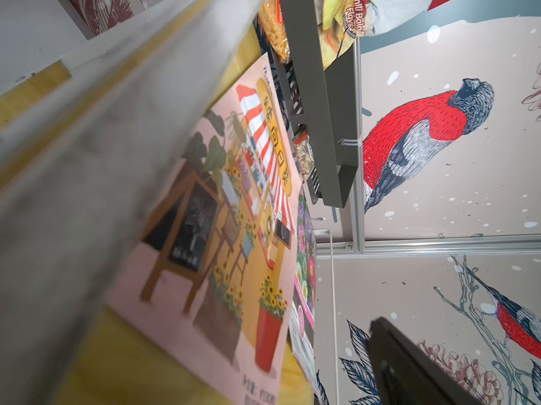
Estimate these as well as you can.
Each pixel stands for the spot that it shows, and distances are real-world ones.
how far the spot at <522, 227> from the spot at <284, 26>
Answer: roughly 83.5 centimeters
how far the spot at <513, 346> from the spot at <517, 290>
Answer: roughly 14.1 centimeters
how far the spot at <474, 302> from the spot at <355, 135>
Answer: roughly 58.0 centimeters
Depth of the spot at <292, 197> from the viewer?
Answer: roughly 23.7 centimeters
